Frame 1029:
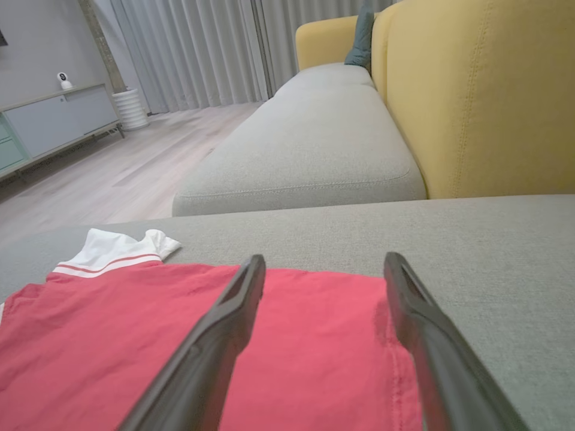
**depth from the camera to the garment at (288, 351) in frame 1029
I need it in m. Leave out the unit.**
0.22

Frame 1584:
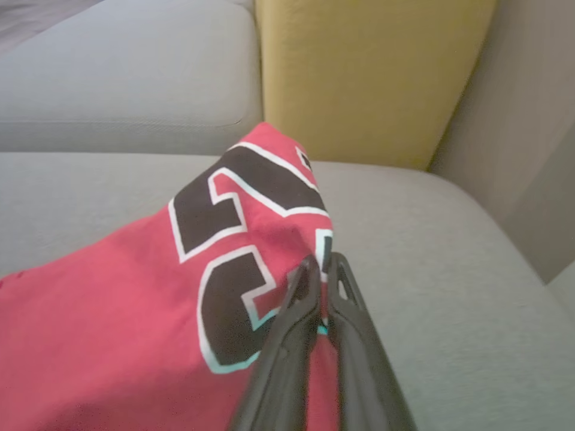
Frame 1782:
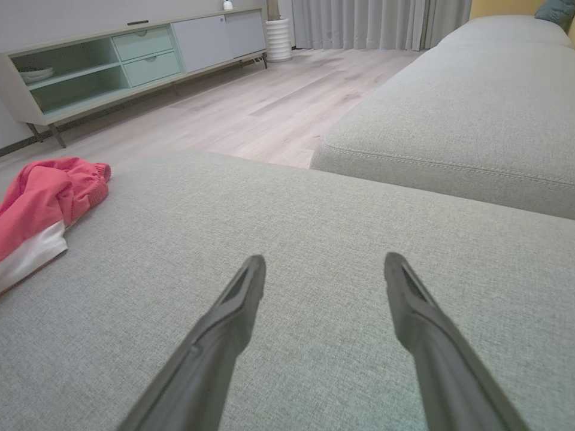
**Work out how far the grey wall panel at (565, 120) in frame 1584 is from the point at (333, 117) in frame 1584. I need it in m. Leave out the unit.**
0.30

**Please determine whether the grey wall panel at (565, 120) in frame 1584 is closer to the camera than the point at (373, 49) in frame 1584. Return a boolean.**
true

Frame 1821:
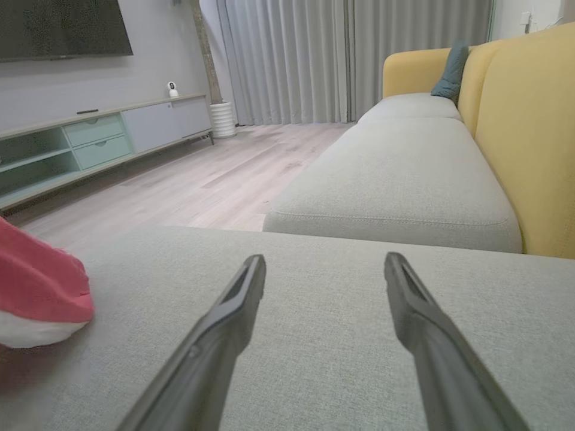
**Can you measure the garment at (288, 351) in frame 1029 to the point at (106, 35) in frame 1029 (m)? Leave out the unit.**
4.16

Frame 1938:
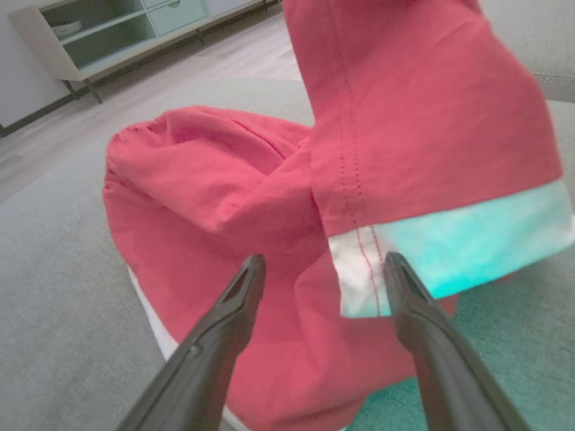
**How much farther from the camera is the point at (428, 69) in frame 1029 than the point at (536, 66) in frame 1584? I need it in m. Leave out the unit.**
0.24

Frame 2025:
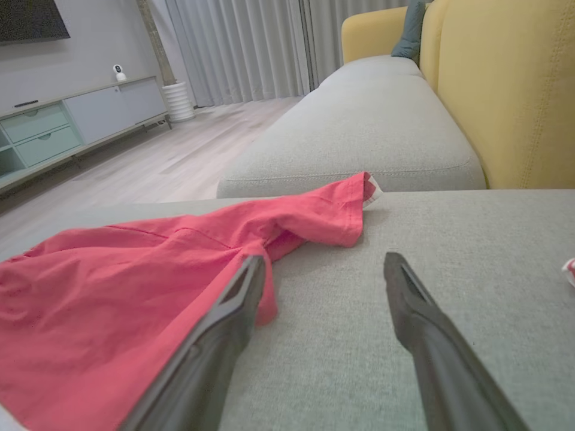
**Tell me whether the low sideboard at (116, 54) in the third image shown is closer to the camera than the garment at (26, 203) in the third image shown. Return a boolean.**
false

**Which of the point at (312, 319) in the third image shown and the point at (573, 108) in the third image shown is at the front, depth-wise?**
point at (312, 319) in the third image shown

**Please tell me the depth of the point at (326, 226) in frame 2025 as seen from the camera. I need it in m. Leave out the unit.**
0.27

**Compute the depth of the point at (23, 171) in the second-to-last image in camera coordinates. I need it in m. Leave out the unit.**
1.42

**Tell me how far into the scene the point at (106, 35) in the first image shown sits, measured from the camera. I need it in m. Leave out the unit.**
3.36

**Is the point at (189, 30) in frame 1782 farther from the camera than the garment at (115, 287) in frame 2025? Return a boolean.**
true

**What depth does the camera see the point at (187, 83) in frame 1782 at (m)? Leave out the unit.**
2.85

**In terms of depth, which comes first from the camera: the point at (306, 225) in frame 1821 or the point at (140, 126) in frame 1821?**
point at (306, 225) in frame 1821

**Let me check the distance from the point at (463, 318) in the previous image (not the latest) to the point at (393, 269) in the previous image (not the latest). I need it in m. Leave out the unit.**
0.06

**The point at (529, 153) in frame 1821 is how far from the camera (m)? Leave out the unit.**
0.58

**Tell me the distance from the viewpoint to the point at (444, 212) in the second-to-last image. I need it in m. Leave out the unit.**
0.09

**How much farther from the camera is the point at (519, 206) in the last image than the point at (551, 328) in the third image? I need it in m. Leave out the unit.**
0.14

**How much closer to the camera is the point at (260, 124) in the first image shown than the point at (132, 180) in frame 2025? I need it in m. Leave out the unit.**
0.95

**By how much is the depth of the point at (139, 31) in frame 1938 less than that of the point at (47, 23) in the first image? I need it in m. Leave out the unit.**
0.72

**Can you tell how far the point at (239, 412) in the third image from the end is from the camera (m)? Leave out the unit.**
0.23

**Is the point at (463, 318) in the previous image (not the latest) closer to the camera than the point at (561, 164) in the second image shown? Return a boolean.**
true

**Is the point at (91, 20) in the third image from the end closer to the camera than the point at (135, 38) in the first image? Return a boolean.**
true

